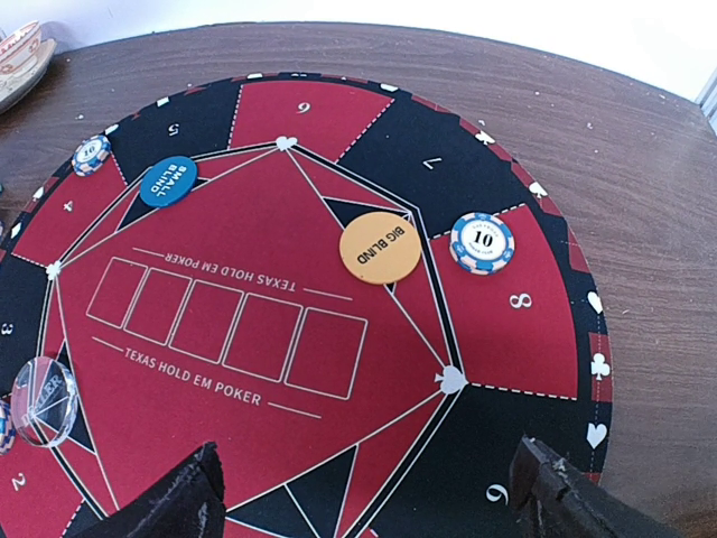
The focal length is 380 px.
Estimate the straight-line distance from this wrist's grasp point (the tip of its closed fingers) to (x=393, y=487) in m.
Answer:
0.093

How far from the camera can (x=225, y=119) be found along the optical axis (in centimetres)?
29.1

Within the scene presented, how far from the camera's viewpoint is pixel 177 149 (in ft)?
0.904

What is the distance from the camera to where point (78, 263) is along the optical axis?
0.226m

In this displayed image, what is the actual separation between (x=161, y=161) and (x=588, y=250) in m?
0.326

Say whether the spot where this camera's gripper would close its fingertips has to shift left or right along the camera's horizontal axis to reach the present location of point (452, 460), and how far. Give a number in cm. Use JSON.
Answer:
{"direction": "right", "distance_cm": 4.3}

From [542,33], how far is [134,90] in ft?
1.533

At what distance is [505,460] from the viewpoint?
171 mm

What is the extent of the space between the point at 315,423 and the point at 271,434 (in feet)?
0.078

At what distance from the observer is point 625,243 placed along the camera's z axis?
235 millimetres

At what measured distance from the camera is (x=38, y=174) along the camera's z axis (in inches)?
10.93

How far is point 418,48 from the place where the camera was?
1.135 ft

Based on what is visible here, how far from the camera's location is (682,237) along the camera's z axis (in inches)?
9.39

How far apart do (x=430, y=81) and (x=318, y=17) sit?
0.185 m

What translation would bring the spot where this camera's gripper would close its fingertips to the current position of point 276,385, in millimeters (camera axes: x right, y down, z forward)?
(-48, 8, 99)

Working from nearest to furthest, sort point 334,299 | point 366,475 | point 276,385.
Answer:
point 366,475 → point 276,385 → point 334,299

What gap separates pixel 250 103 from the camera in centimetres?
29.9

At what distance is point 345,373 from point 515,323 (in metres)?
0.101

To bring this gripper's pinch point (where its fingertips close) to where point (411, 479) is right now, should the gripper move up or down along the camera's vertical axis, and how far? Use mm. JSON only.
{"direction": "down", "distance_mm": 51}

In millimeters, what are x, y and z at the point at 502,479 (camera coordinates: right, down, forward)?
(71, 109, 166)

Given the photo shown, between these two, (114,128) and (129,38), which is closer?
(114,128)

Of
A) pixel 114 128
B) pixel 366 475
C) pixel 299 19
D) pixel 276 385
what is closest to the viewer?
pixel 366 475

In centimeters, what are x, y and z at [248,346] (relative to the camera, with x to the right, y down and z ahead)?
(-6.4, 4.5, 20.1)

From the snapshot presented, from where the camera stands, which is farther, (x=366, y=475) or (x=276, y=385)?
(x=276, y=385)

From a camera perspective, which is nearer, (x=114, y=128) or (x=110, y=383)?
(x=110, y=383)

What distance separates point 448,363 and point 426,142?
6.43 inches

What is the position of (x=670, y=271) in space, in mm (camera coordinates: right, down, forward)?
(233, 4, 224)
